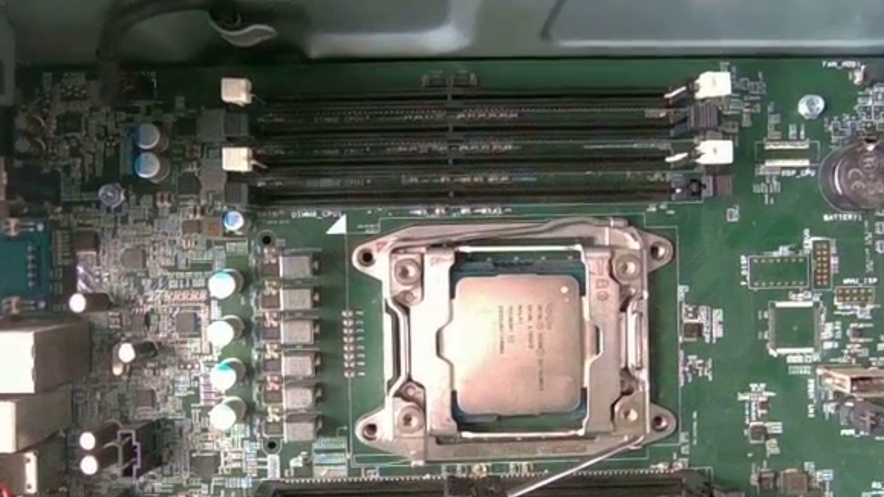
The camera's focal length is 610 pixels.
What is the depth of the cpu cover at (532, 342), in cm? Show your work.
True size ≈ 8.3 cm
Endpoints: (383, 344), (648, 341)
Apparent size = √((648 - 383)² + (344 - 341)²) = 265 px
Distance = focal length · true size / apparent size = 610 · 8.3 / 265 = 19.1 cm
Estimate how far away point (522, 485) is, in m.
0.193
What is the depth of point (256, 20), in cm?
17.0
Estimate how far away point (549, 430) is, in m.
0.191
